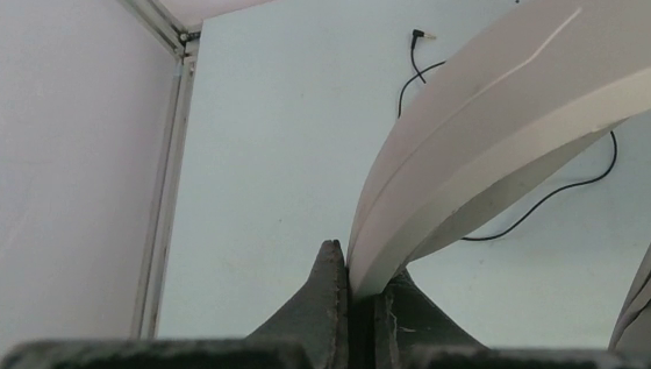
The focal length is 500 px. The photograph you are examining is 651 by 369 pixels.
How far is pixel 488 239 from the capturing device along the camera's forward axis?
0.463 meters

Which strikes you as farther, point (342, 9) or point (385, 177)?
point (342, 9)

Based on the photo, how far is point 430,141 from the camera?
0.094 m

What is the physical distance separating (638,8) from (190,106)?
67.2cm

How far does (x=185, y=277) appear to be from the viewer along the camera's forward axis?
0.575 m

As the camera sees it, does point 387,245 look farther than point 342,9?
No

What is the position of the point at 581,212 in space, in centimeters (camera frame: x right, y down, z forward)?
(23.7, 2.6, 44.1)

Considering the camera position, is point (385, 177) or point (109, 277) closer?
point (385, 177)

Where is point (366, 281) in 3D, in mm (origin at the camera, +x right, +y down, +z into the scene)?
(9, 20, 101)

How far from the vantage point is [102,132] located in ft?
2.100

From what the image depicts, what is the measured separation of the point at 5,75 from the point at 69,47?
9.7 centimetres

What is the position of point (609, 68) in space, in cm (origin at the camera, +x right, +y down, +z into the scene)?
(4.4, -1.8, 7.3)

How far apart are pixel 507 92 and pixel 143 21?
0.750m

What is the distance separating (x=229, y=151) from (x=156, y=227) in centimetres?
14.7

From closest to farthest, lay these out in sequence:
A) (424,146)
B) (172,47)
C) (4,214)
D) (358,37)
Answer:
(424,146) < (4,214) < (358,37) < (172,47)

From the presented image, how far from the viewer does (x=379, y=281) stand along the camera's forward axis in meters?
0.101

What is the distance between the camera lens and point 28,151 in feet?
1.771

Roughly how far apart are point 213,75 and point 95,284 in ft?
0.994

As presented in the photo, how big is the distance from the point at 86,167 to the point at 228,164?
0.161m

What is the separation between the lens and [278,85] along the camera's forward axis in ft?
2.115

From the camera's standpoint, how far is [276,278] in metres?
0.532

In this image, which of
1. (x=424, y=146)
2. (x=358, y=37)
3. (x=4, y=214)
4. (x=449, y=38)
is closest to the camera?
(x=424, y=146)

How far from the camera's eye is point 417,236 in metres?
0.092
